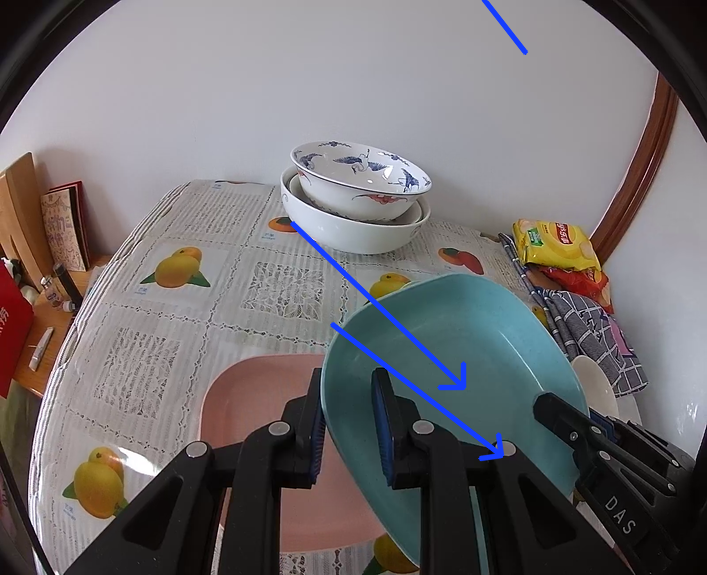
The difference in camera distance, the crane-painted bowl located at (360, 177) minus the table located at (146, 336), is 183 mm.
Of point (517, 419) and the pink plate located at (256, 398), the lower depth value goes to point (517, 419).
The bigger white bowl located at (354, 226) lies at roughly 268 mm from the camera.
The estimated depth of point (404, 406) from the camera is 92 mm.
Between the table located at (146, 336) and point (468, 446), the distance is 263 mm.
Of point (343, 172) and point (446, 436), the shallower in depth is point (446, 436).
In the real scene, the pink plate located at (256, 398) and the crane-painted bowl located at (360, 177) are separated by 344 mm, point to point.
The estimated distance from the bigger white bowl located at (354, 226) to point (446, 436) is 231 mm.
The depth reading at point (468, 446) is 73 mm.
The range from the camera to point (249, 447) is 66 mm.
